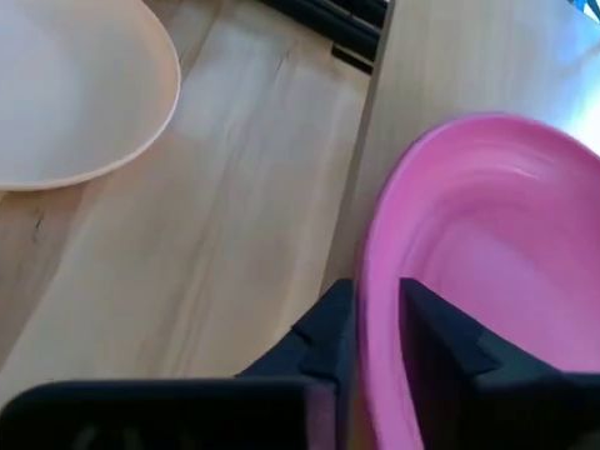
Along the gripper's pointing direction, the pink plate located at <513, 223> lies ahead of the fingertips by 7.5 centimetres.
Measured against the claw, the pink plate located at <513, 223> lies right.
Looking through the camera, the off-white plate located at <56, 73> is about 27.1 centimetres away.
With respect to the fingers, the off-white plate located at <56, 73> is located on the left.
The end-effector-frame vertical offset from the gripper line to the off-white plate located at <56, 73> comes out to 5.7 centimetres up.
